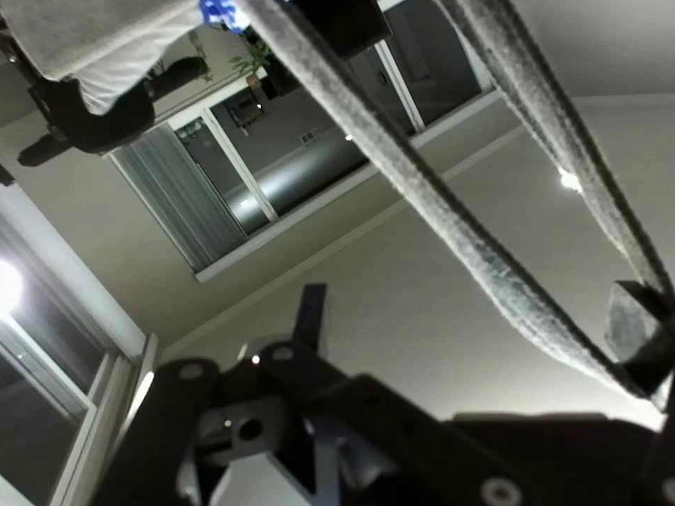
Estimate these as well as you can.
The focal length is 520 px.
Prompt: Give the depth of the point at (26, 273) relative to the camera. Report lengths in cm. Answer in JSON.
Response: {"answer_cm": 334.9}

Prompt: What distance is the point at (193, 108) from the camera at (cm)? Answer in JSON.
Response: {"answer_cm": 392.7}

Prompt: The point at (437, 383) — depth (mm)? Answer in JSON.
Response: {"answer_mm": 2294}

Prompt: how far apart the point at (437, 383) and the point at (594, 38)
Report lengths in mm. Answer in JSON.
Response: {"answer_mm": 2804}

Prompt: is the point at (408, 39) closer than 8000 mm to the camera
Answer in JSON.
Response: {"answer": true}

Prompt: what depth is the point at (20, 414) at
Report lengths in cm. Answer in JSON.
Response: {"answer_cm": 328.3}

